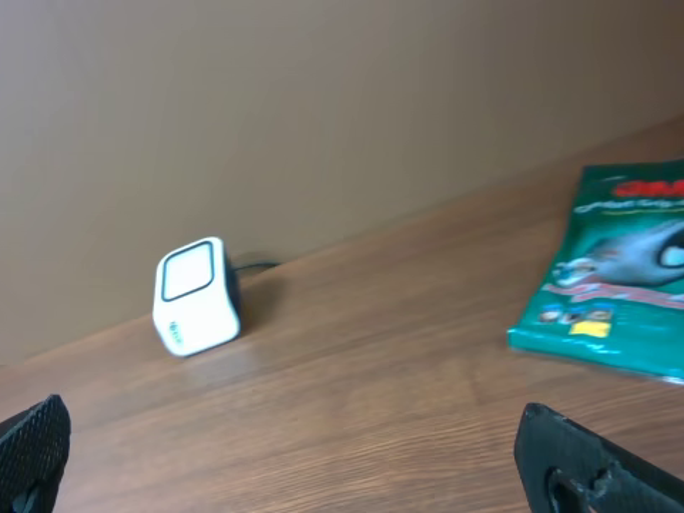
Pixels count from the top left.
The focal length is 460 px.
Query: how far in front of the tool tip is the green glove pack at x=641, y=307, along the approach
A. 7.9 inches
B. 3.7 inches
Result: A
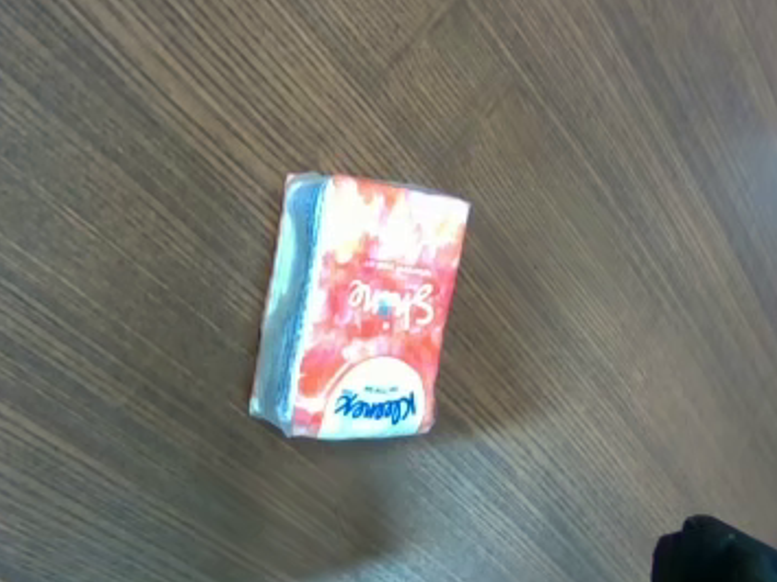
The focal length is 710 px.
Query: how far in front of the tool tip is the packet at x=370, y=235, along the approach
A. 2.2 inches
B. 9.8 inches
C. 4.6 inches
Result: C
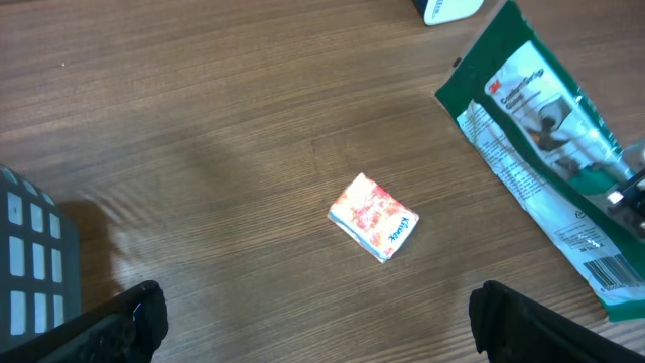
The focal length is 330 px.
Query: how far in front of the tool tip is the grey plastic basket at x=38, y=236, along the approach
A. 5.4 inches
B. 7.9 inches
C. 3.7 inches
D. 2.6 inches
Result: A
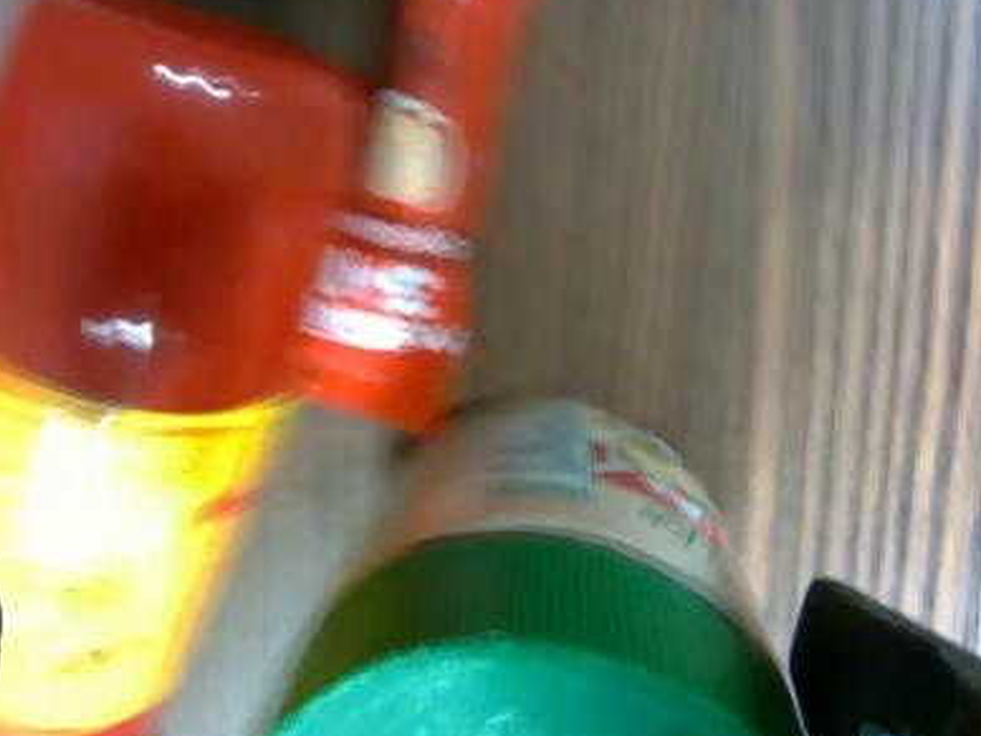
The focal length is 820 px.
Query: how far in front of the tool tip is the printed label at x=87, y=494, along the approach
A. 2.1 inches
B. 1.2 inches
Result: B
